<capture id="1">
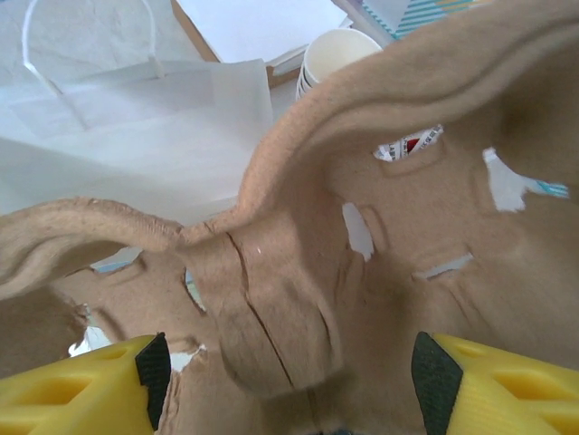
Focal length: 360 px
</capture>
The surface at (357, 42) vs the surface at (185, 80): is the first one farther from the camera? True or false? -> true
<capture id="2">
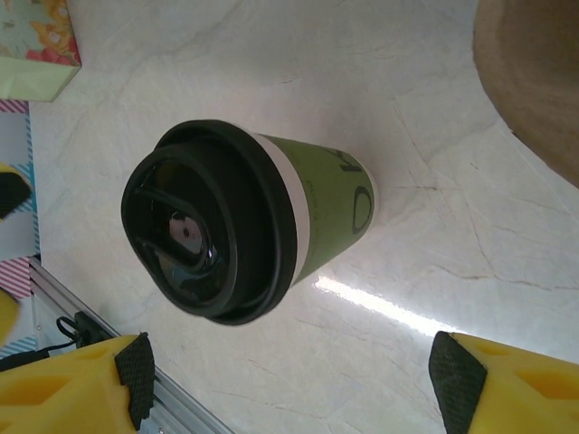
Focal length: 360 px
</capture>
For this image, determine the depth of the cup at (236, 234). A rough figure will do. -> Around 12 centimeters.
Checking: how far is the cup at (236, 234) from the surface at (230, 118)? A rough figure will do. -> About 19 centimeters.
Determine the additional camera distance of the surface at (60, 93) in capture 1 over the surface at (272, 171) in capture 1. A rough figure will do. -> Estimated 15 centimeters.
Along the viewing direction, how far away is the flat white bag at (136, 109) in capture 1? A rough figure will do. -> Roughly 25 centimeters from the viewpoint.
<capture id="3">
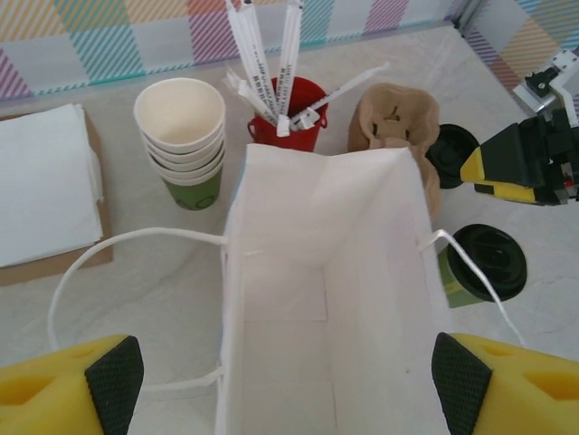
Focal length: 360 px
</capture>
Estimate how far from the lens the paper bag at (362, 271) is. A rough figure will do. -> It's roughly 32 centimeters from the lens.
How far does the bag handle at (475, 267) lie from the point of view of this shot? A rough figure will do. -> It's about 37 centimeters away.
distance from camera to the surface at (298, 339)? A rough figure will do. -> It's roughly 44 centimeters from the lens.
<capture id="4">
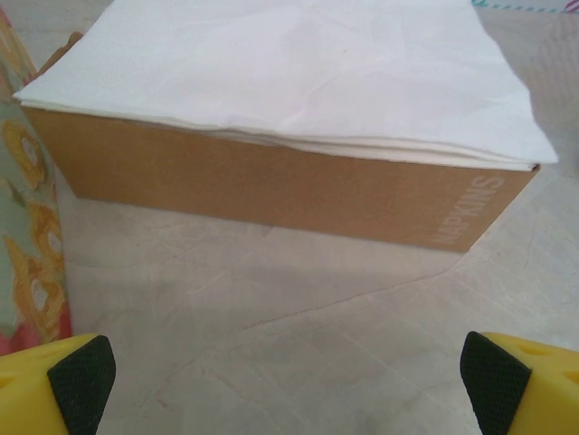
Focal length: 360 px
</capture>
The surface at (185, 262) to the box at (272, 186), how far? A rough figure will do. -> Around 5 centimeters.
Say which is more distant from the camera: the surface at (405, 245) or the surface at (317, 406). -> The surface at (405, 245) sits farther back.
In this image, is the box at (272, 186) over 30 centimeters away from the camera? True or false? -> false
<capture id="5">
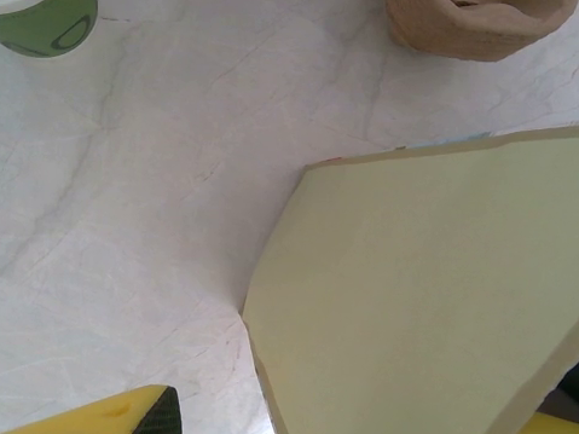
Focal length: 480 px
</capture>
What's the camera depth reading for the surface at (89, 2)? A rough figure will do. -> 25 centimeters, roughly.
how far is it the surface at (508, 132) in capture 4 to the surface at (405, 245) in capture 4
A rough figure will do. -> Just about 7 centimeters.
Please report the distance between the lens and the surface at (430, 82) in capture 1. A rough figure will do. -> It's roughly 7 centimeters from the lens.
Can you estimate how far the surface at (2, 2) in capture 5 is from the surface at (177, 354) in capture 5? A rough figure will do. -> Roughly 22 centimeters.
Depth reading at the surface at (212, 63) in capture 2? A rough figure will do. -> About 30 centimeters from the camera.
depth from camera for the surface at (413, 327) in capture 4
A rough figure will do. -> Roughly 15 centimeters.
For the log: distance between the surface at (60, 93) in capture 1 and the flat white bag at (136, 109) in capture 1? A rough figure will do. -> Around 5 centimeters.
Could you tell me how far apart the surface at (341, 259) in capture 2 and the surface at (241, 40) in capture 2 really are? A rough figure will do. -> ~18 centimeters
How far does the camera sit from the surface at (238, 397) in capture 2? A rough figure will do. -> That's 34 centimeters.
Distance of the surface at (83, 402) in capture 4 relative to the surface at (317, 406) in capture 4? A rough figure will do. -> 8 centimeters or so.
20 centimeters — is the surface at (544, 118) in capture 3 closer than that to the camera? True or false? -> false
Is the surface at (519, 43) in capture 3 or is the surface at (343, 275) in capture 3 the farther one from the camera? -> I think the surface at (519, 43) in capture 3.
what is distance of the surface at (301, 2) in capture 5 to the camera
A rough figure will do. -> The depth is 33 centimeters.
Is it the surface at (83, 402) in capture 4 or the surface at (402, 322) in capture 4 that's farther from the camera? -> It's the surface at (402, 322) in capture 4.
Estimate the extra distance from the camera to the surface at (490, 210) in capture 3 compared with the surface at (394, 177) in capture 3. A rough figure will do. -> Roughly 31 centimeters.
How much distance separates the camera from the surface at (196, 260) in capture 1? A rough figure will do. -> The surface at (196, 260) in capture 1 sits about 9 centimeters away.
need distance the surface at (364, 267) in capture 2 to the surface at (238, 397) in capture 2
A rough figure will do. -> Best guess: 20 centimeters.
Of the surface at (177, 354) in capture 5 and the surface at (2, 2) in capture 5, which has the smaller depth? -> I'd say the surface at (2, 2) in capture 5.
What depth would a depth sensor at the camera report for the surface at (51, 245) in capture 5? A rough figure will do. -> Its depth is about 29 centimeters.
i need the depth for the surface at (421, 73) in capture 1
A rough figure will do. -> Maybe 7 centimeters.
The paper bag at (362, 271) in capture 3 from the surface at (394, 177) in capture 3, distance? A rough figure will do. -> About 10 centimeters apart.
